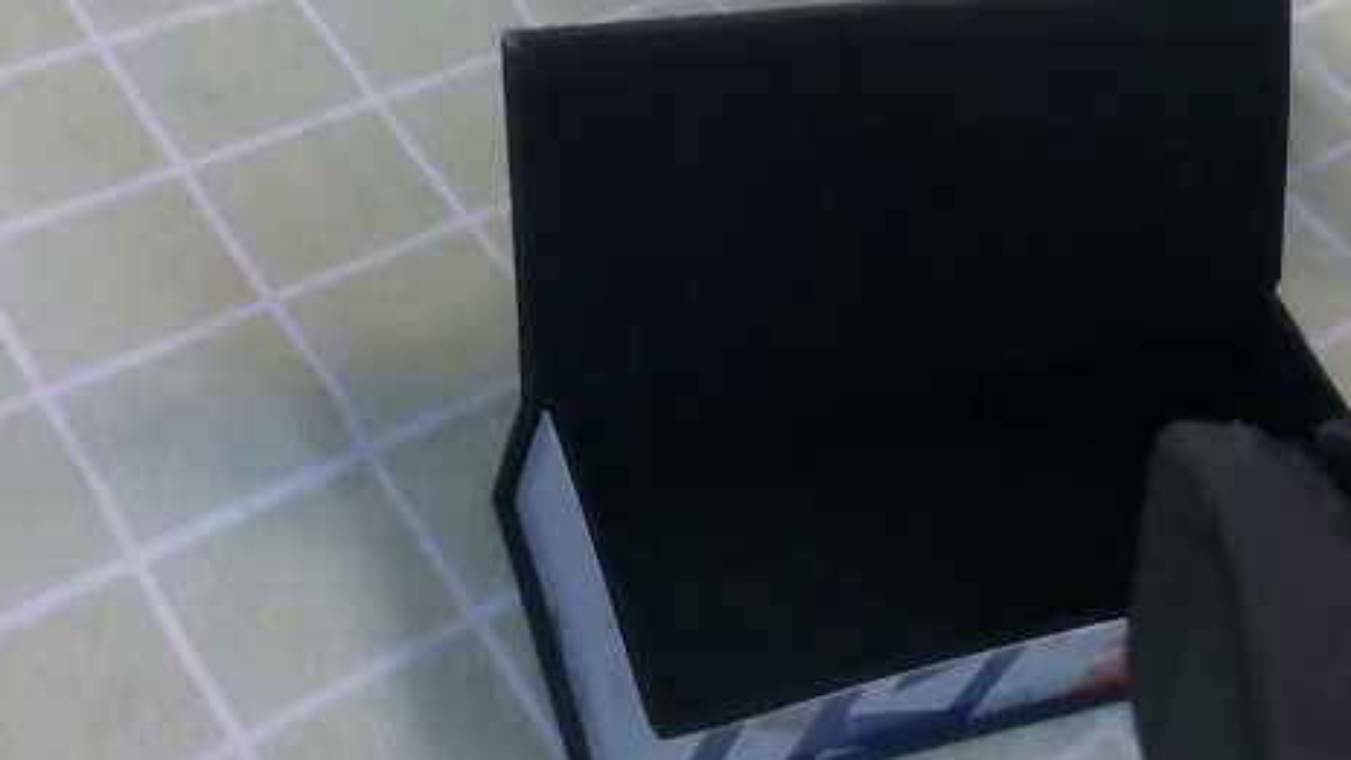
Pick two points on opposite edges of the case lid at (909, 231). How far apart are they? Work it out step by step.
Actual size ≈ 7.3 cm
Endpoints: (891, 4), (922, 390)
Apparent size = √((922 - 891)² + (390 - 4)²) = 387 px
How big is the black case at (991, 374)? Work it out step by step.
Actual size ≈ 15.9 cm
Endpoints: (511, 437), (1296, 334)
Apparent size = √((1296 - 511)² + (437 - 334)²) = 792 px
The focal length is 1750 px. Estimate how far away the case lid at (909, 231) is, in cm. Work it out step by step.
Depth = focal length · actual size / apparent size = 1750 · 7.3 / 387 = 33.0 cm
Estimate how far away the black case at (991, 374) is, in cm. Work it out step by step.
Depth = focal length · actual size / apparent size = 1750 · 15.9 / 792 = 35.1 cm
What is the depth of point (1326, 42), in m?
0.485
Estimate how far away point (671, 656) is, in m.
0.284
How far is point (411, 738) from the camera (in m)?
0.305
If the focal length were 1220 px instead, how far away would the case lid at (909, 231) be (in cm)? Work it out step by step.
Depth = focal length · actual size / apparent size = 1220 · 7.3 / 387 = 23.0 cm
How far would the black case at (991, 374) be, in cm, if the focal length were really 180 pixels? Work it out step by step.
Depth = focal length · actual size / apparent size = 180 · 15.9 / 792 = 3.6 cm
